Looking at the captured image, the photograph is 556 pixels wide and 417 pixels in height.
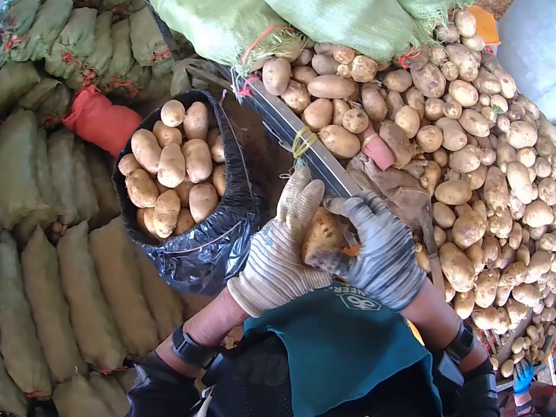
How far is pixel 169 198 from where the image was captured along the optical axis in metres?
0.555

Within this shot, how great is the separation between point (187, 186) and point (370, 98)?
0.492 m

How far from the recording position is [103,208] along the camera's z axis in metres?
1.169

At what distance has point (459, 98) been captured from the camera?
391mm

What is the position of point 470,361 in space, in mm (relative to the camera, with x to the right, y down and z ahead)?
(255, 198, 197)

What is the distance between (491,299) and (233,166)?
0.715 m

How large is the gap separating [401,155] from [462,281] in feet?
0.940

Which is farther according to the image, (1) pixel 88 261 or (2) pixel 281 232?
(1) pixel 88 261

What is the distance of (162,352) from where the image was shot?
260 mm

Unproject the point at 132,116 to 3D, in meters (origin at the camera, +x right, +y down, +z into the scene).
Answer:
(-0.860, -0.558, 1.181)

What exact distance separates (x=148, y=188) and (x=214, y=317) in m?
0.437

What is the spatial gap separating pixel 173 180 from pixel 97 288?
0.785 metres

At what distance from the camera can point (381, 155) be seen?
443 mm

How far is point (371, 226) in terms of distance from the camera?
0.758 feet

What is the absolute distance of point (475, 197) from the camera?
1.457ft

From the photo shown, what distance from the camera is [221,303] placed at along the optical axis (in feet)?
0.881

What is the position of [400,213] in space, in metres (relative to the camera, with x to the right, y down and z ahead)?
(0.252, 0.008, 0.458)

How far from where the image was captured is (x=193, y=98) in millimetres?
620

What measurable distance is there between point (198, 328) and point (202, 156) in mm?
439
